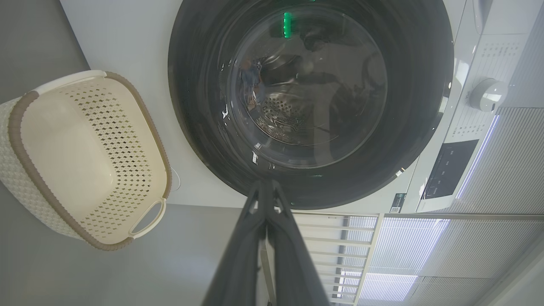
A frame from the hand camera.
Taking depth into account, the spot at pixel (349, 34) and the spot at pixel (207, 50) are 23.2 cm apart.
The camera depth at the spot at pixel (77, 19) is 37.1 cm.
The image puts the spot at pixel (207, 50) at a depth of 33.9 cm.
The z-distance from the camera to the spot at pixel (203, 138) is 40.2 cm.
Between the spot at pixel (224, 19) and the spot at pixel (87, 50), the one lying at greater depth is the spot at pixel (87, 50).
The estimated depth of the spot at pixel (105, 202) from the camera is 44.6 cm.
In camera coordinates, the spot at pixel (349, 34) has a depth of 32.9 cm.
